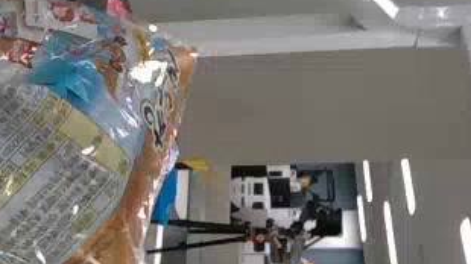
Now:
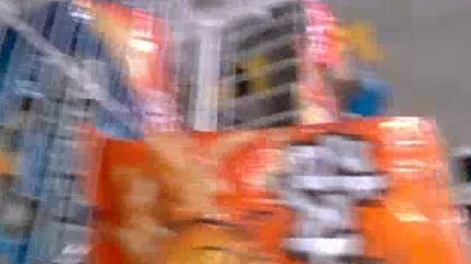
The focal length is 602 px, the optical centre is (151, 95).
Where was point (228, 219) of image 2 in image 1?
out of view
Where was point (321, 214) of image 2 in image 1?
out of view
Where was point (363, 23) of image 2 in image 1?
hidden
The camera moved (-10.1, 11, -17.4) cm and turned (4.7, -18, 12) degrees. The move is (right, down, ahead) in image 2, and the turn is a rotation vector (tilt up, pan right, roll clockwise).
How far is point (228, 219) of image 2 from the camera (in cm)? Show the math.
In image 1: out of view, so can't triangulate
Estimated depth ≈ 32.3 cm
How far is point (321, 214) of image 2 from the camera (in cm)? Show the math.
In image 1: out of view, so can't triangulate
Estimated depth ≈ 32.6 cm
